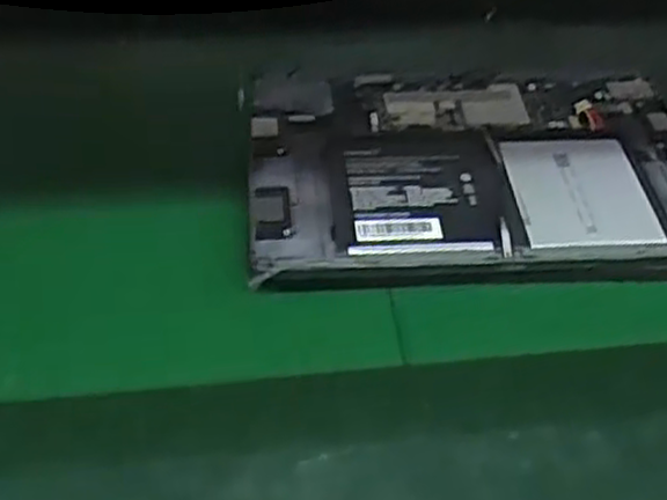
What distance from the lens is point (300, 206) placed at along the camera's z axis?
0.45 metres

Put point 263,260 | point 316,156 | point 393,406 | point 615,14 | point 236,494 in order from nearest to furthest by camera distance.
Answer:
1. point 236,494
2. point 393,406
3. point 263,260
4. point 316,156
5. point 615,14

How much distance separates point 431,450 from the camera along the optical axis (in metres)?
0.36

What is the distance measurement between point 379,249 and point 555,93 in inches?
7.02

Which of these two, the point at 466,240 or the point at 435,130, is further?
the point at 435,130

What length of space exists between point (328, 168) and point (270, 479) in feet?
0.62

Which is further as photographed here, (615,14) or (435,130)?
(615,14)

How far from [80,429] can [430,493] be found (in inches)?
5.51

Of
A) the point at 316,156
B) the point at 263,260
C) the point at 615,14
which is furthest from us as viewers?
the point at 615,14

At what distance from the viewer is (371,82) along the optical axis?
1.744ft

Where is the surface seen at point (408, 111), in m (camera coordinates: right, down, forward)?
(0.044, -0.081, 0.514)

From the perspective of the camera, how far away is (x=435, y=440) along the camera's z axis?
1.206 ft

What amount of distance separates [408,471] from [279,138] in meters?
0.21

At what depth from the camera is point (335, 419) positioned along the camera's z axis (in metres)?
0.37

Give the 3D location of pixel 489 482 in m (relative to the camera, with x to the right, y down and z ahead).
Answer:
(0.063, 0.094, 0.355)

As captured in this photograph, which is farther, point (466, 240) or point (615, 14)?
point (615, 14)

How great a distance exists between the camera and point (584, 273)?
1.442 feet

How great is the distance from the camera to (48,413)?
35.2cm

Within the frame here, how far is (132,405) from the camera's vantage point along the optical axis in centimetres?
35.3

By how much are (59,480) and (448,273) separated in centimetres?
20.1

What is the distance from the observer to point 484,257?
435 millimetres

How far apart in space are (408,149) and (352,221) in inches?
2.72

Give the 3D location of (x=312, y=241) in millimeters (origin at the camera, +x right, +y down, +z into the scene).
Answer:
(-11, -4, 436)
